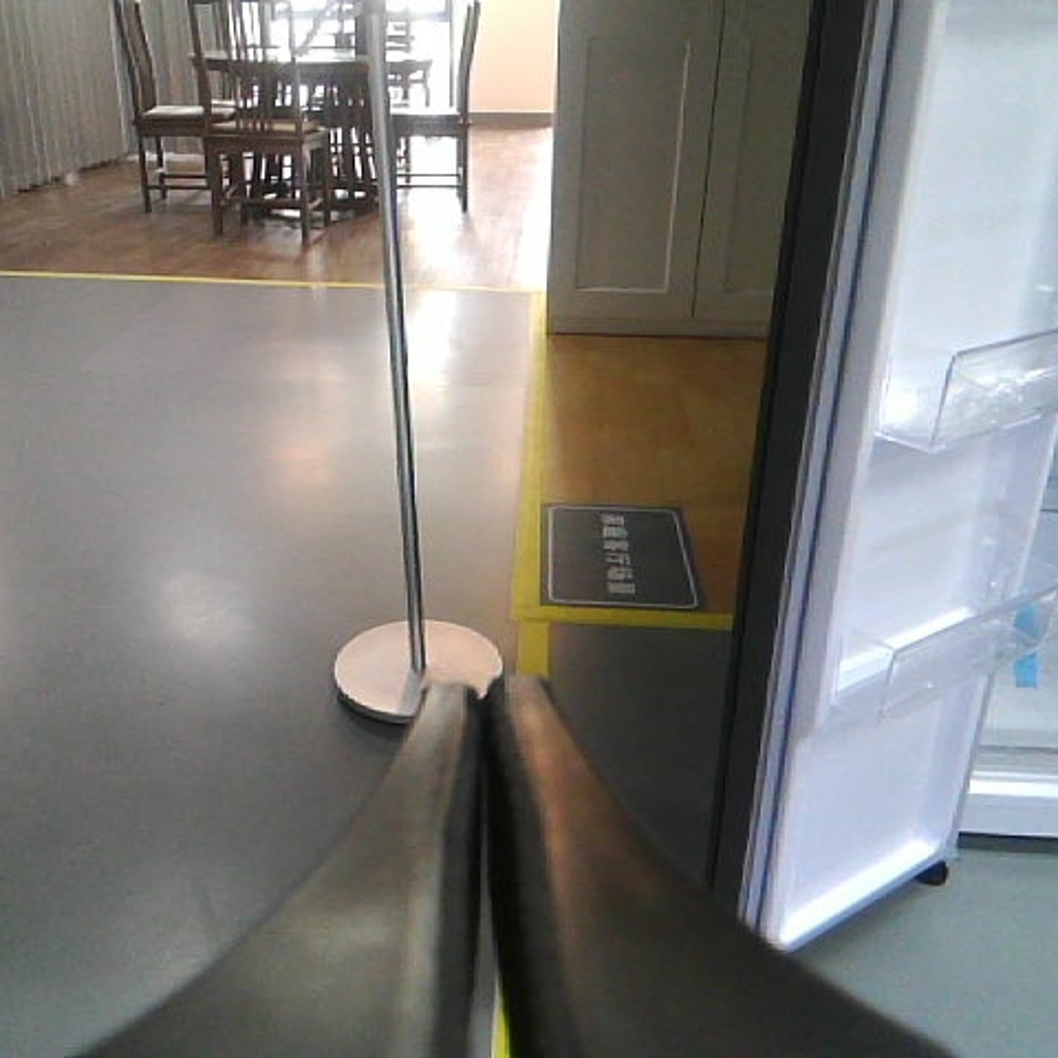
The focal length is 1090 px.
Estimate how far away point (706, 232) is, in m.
3.651
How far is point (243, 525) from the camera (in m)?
2.298
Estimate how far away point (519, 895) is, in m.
0.081
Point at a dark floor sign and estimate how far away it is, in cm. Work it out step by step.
Position in the image: (620, 558)
Edges: (544, 554), (691, 559)
Apparent span = √((691 − 544)² + (559 − 554)²) = 147 px
Actual span ≈ 29.2 cm
Depth = focal length × actual span / apparent span = 1090 × 29.2 / 147 = 216.5 cm
